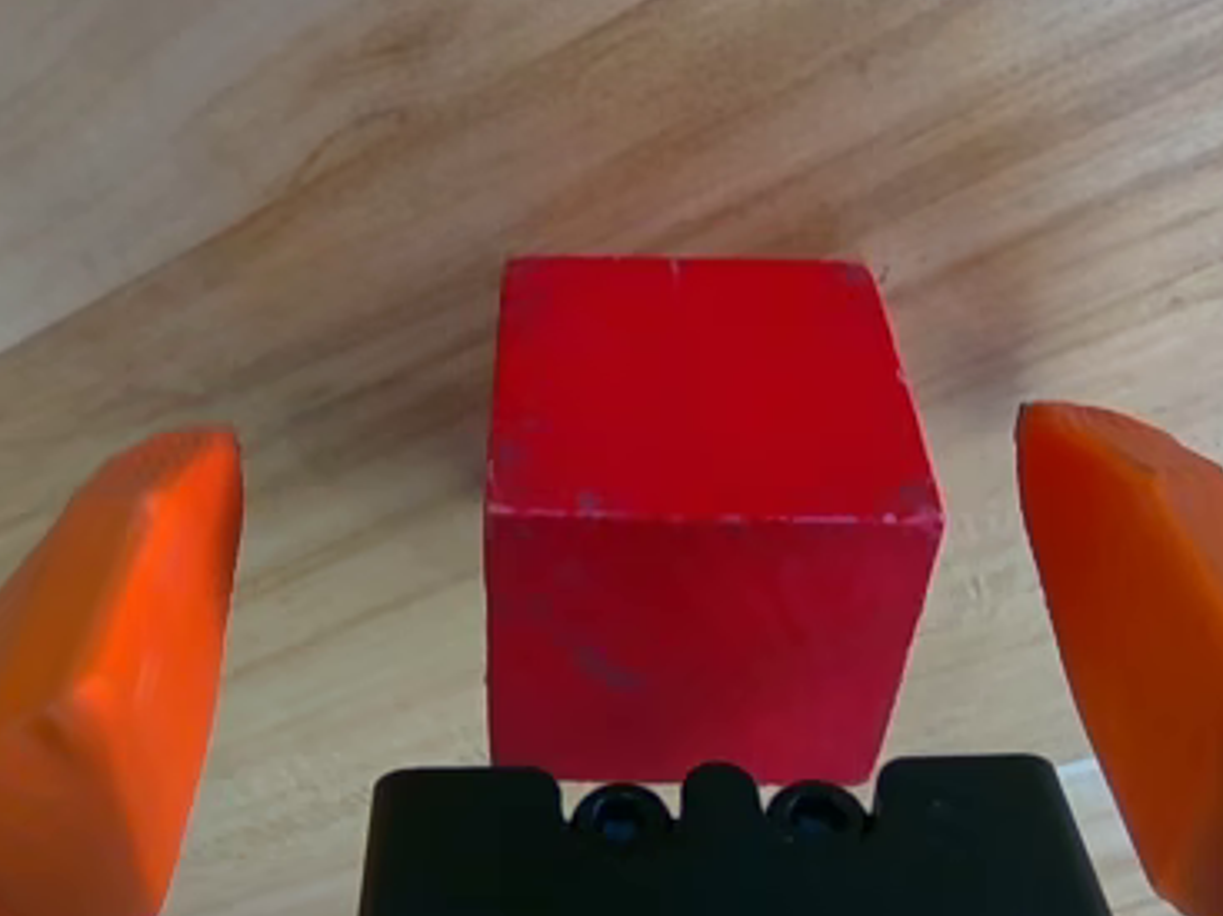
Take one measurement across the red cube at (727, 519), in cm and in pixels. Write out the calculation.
Actual size: about 3.8 cm
Endpoints: (484, 519), (941, 519)
Size in pixels = 941 - 484 = 457 px
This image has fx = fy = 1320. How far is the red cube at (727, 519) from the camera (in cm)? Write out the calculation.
Depth = focal length * actual size / size in pixels = 1320 * 3.8 / 457 = 11.0 cm
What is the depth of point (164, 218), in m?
0.143
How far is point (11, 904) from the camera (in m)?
0.087
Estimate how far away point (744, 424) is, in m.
0.118
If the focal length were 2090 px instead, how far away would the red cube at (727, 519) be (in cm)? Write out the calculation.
Depth = focal length * actual size / size in pixels = 2090 * 3.8 / 457 = 17.4 cm
